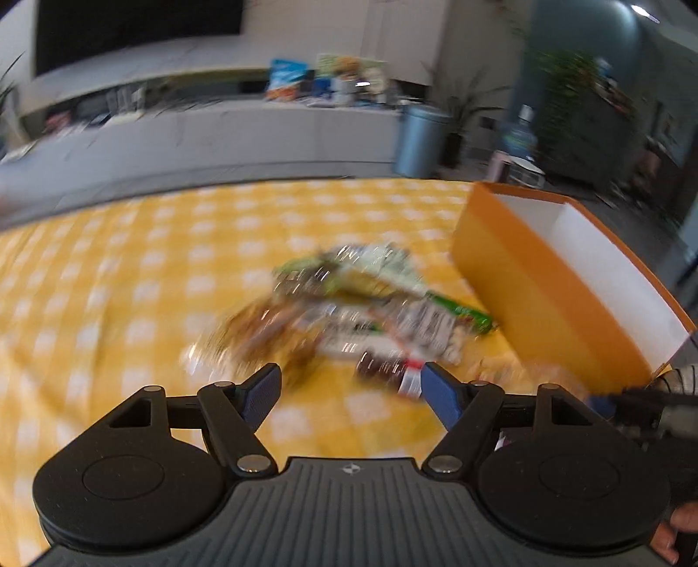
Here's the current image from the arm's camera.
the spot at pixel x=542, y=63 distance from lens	1.79 metres.
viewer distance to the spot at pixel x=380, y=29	1.48 metres.
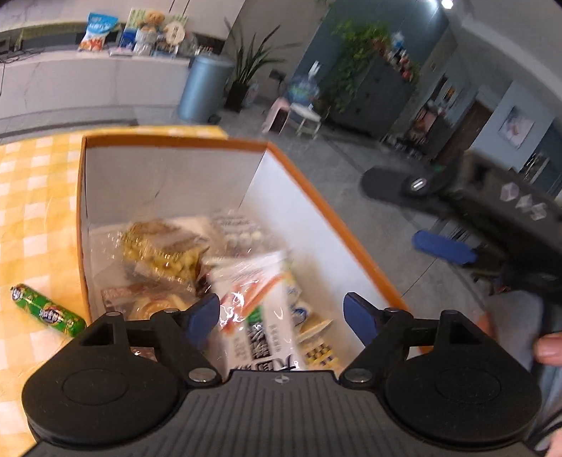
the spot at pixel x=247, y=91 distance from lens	1.79 metres.
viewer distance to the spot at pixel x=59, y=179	0.25 metres.
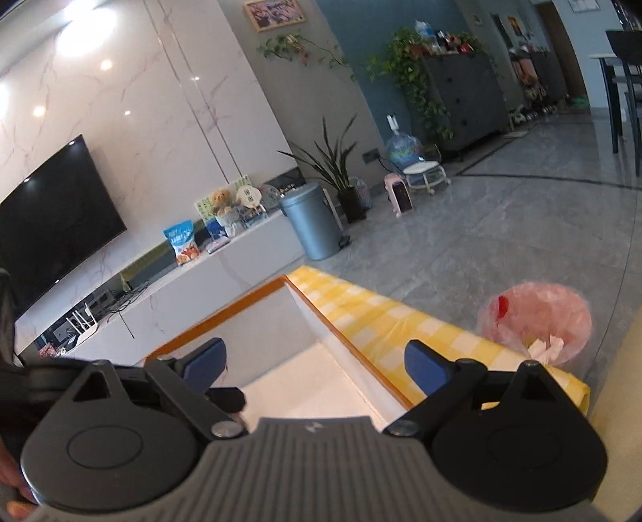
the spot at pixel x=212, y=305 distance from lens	1.75 metres.
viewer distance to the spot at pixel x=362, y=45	2.04 metres.
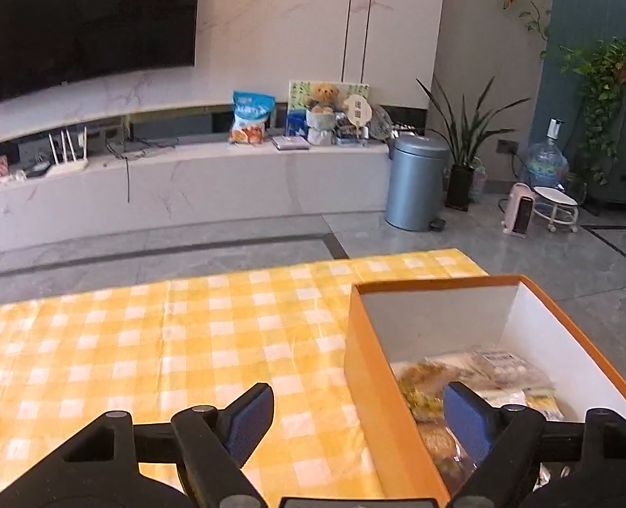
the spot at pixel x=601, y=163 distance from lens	2.16 metres.
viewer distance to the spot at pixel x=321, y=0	1.65 metres.
